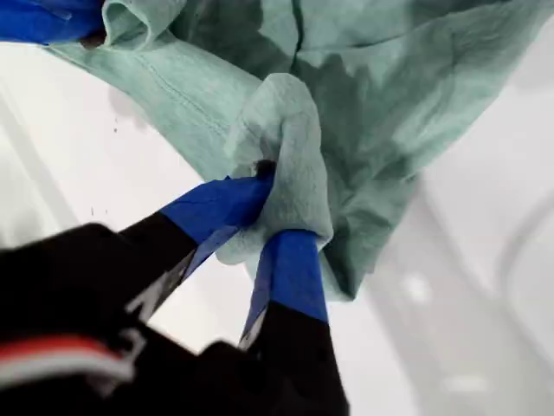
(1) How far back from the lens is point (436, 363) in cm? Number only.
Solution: 20.6
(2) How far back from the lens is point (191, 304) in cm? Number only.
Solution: 31.8
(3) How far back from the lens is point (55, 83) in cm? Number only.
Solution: 34.9
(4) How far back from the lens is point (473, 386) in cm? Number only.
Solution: 19.7
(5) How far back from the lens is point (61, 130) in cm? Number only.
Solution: 36.3
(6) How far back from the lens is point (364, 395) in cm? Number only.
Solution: 23.5
